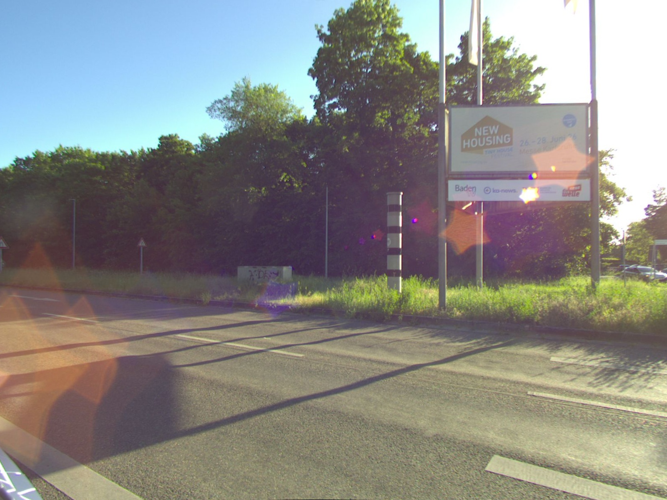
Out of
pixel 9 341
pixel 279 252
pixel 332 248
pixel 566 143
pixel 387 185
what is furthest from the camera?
pixel 332 248

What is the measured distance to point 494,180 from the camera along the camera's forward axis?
9.51 m

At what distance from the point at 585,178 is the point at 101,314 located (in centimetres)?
1226

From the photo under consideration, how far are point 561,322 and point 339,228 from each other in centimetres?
2418

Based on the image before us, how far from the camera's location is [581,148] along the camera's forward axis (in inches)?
358

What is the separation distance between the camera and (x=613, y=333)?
6907 mm

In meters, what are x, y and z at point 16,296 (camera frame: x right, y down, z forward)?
(-13.24, 1.90, 17.04)

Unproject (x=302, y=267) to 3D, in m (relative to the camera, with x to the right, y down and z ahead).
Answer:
(-2.36, 1.24, 30.82)

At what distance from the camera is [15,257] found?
56.6 metres

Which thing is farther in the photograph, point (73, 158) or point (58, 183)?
point (73, 158)

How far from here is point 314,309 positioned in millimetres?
10405

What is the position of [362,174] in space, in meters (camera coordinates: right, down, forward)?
(2.25, -5.69, 32.49)

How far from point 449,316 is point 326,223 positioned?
27004 millimetres

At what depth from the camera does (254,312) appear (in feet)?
36.1

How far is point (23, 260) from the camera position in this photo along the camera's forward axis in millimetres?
56105

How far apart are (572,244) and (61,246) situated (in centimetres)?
5258

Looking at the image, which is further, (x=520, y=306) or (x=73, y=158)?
(x=73, y=158)

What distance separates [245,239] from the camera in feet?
112

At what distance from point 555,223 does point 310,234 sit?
56.8ft

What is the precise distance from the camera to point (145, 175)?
171 feet

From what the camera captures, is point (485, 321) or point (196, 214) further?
point (196, 214)

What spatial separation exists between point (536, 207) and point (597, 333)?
417 centimetres

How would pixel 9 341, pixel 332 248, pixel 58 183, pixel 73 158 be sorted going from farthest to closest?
pixel 73 158 → pixel 58 183 → pixel 332 248 → pixel 9 341
